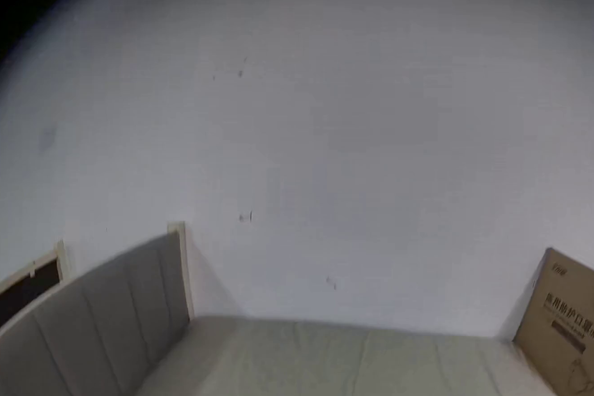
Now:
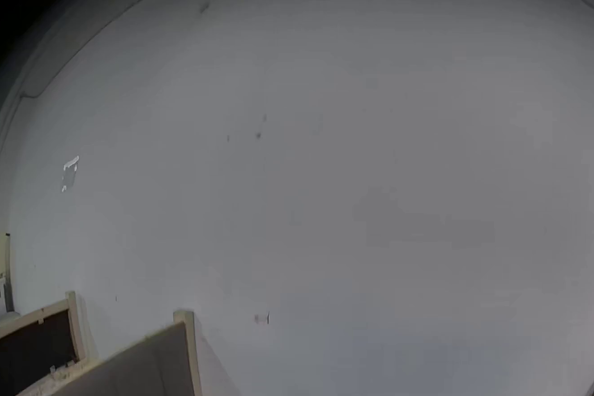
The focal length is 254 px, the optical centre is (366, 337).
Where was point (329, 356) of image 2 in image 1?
[303, 244]
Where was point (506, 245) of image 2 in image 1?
[443, 153]
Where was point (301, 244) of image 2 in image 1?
[279, 156]
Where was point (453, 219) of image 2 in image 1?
[399, 133]
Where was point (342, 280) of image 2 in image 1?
[312, 181]
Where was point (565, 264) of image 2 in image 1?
[497, 170]
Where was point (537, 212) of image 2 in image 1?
[470, 129]
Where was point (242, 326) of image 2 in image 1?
[229, 228]
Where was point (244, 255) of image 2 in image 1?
[231, 169]
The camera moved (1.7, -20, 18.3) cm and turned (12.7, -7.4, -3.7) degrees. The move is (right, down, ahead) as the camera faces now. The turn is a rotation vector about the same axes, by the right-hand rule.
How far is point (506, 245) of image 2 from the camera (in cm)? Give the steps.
Match in image 1: (443, 153)
Lens distortion: too large to triangulate
Depth ≈ 61.3 cm
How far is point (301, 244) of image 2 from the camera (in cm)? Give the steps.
Match in image 1: (279, 156)
Lens distortion: too large to triangulate
Depth ≈ 64.5 cm
